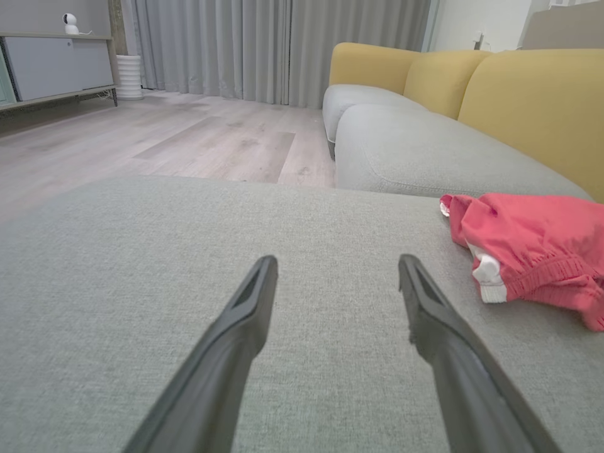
direct distance the garment at pixel (x=562, y=258)–the point at (x=372, y=19): 3621 mm
the garment at pixel (x=562, y=258)-the point at (x=25, y=156) closer to camera: The garment at pixel (x=562, y=258)
camera range to the point at (x=319, y=399): 162 mm
more distant: the point at (x=180, y=387) or the point at (x=182, y=86): The point at (x=182, y=86)
straight-line distance the point at (x=182, y=86) to the point at (x=97, y=99): 986 mm
